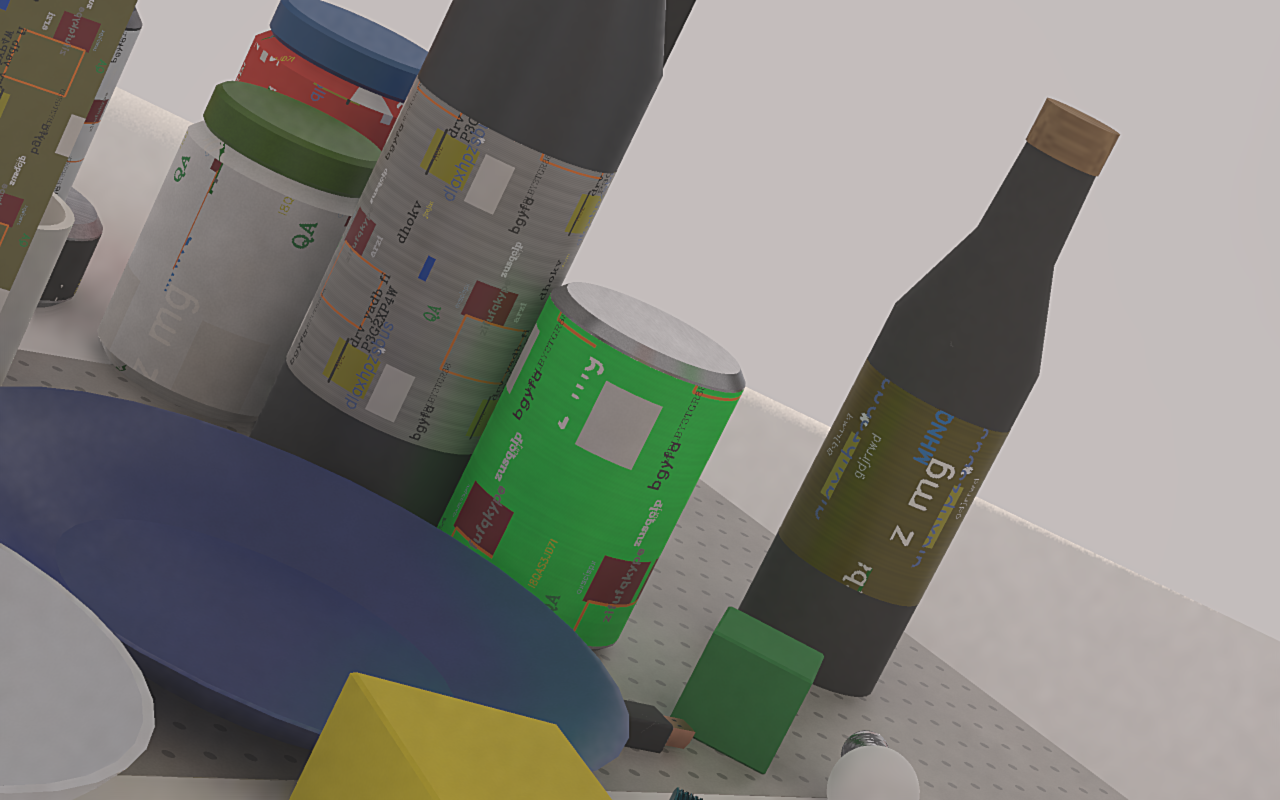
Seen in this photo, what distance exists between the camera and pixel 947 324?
44.02 inches

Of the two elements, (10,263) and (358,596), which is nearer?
(10,263)

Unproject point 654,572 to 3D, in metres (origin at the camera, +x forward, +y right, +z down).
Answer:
(1.187, 0.006, 0.067)

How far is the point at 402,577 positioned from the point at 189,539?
0.07m

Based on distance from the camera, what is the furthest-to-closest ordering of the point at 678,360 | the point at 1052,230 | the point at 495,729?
the point at 1052,230, the point at 678,360, the point at 495,729

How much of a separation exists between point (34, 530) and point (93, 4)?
17.9 cm

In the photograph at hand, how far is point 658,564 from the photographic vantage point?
1.20m

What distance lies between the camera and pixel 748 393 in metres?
1.56

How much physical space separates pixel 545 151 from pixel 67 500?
0.20 m

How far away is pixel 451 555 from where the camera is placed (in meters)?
1.02

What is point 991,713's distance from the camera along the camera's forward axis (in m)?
1.22

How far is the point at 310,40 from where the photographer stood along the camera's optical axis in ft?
3.89

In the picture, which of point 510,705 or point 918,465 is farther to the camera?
point 918,465

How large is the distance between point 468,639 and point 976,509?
2.005 ft

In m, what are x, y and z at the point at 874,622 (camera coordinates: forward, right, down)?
(1.144, 0.087, 0.083)

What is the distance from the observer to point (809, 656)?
104.2 cm

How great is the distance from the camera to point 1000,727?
1.21m

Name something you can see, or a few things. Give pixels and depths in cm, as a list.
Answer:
- can (594, 453): 102.3 cm
- bulb (871, 771): 100.0 cm
